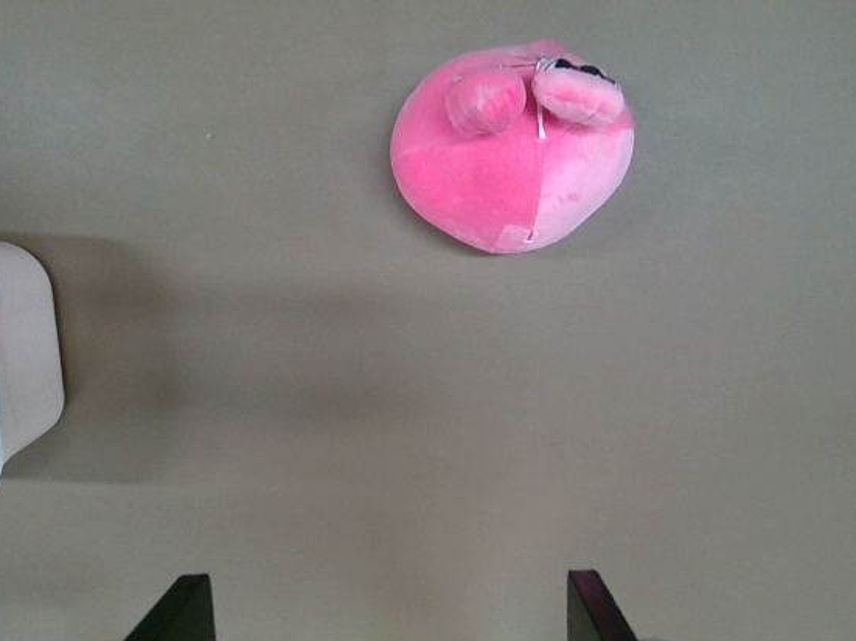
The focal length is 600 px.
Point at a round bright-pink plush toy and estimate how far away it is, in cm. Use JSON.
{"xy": [511, 146], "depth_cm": 40.8}
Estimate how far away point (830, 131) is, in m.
0.530
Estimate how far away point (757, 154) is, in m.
0.537
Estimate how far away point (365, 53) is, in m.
0.526
